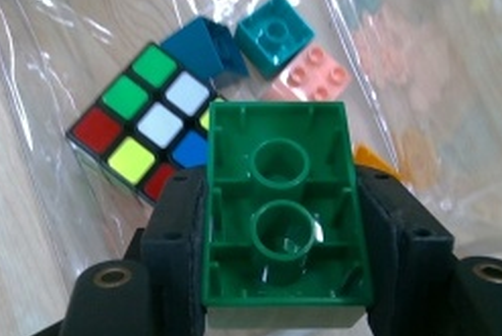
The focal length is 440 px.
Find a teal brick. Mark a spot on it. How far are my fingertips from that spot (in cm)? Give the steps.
Where the fingertips would meet: at (276, 195), depth ≈ 11.2 cm
Teal brick: at (275, 33), depth ≈ 24.5 cm
Forward = object depth - fingertip depth = 24.5 - 11.2 = 13.3 cm
Right of the fingertips ≈ 1.0 cm
Down from the fingertips ≈ -8.2 cm
Distance = √(forward² + right² + down²) = √(13.3² + 1.0² + (-8.2)²) = 15.7 cm
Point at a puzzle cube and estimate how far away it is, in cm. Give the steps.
Location: (143, 129)
Edge pixels: (111, 174), (197, 79)
Size in the image = √((197 - 111)² + (174 - 79)²) = 128 px
Physical size ≈ 5.4 cm
Distance = focal length · physical size / size in the image = 440 · 5.4 / 128 = 18.6 cm
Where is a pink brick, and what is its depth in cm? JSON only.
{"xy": [309, 78], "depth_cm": 24.3}
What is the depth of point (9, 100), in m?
0.232
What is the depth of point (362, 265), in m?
0.077
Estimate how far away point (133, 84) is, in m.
0.186
